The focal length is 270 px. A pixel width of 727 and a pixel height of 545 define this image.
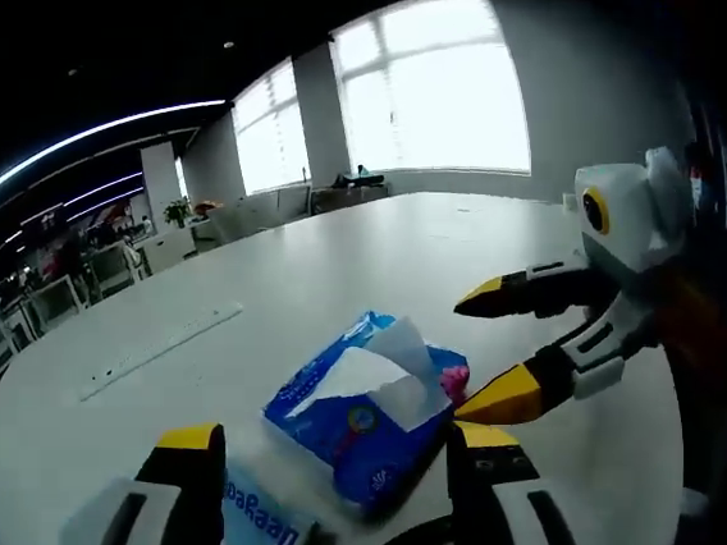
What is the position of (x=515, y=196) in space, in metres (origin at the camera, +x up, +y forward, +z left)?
(0.584, 1.718, -1.118)

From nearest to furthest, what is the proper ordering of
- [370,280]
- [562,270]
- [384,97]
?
[562,270]
[370,280]
[384,97]

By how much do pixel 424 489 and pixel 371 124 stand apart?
271.0 cm

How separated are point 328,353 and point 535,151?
202.9 cm

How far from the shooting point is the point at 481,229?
2.284 feet

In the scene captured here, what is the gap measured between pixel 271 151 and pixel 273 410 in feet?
12.558

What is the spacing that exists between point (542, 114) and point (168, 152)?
5696 millimetres

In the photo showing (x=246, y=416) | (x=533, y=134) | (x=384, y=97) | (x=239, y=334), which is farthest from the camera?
(x=384, y=97)

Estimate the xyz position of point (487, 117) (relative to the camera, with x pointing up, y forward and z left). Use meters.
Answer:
(1.186, 1.637, -0.936)

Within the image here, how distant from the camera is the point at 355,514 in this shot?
10.8 centimetres

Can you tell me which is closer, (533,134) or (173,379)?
(173,379)

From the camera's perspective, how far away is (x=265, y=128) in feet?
10.626

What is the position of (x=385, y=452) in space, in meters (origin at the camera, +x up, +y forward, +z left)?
(-0.092, 0.118, -0.013)

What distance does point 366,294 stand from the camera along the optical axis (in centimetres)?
38.4

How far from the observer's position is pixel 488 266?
43.9cm

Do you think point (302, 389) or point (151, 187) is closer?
point (302, 389)

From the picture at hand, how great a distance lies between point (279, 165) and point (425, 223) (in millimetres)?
3089

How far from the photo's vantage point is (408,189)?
7.489 feet

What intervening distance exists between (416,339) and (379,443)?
0.071 m

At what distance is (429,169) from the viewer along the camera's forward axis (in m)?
2.109

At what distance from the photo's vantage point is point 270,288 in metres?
0.451

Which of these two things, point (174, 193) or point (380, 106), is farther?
point (174, 193)

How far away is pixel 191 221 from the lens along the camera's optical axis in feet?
9.025
